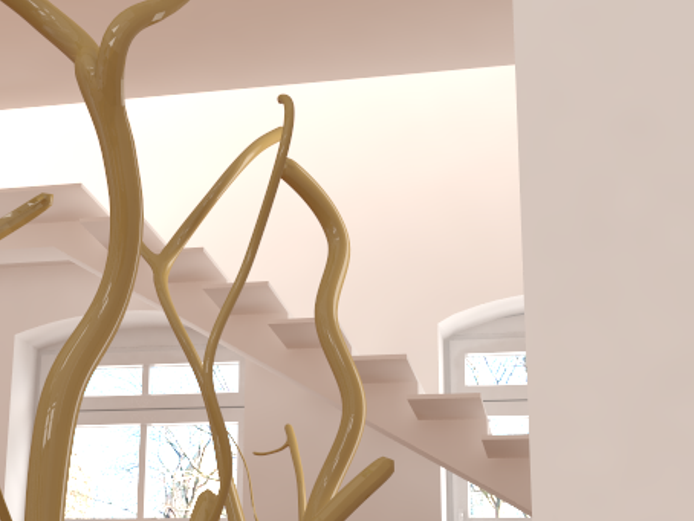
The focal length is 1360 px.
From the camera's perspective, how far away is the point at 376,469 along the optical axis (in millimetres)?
515

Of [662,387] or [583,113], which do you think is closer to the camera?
[662,387]

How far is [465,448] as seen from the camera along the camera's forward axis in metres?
6.05

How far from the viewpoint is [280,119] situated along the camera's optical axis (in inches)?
292

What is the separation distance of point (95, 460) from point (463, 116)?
3.69 m

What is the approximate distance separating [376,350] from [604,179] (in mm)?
6651

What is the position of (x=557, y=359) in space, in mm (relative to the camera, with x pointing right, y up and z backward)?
(44, -21, -292)

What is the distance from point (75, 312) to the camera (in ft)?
23.8

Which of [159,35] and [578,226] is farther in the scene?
[159,35]

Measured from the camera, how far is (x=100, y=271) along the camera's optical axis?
6577 millimetres

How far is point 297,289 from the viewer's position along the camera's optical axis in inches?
280

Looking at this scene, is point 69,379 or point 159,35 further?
point 159,35

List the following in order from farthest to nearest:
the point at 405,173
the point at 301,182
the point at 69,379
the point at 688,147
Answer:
the point at 405,173 → the point at 301,182 → the point at 69,379 → the point at 688,147

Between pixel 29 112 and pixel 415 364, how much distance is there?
268cm

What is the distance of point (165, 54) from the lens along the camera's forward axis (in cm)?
580

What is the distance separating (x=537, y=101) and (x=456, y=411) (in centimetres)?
568

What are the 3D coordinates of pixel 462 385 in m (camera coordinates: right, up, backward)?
(0.59, -0.65, -7.15)

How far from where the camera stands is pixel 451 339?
7260mm

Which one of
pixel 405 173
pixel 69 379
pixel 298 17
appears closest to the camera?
pixel 69 379

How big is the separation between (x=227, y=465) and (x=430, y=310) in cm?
644

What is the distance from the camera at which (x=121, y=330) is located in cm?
756

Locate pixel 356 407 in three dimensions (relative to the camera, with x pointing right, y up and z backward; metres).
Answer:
(0.00, -0.07, -0.64)

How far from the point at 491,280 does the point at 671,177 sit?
6694 millimetres
